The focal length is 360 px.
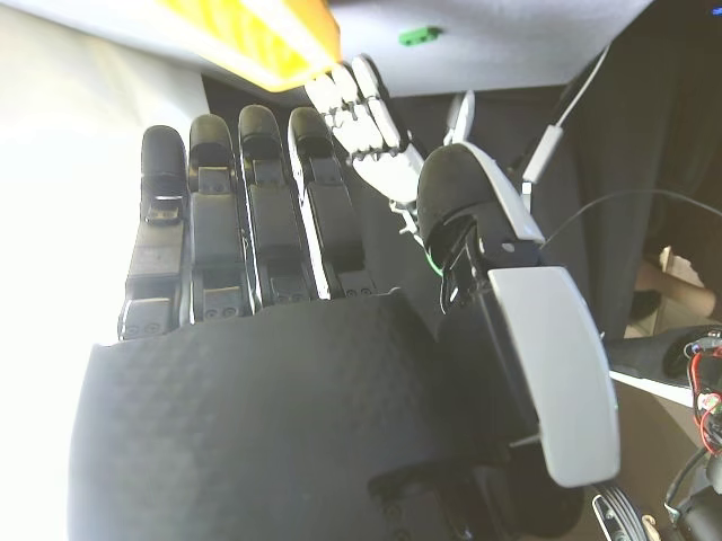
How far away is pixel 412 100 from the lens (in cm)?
75.4
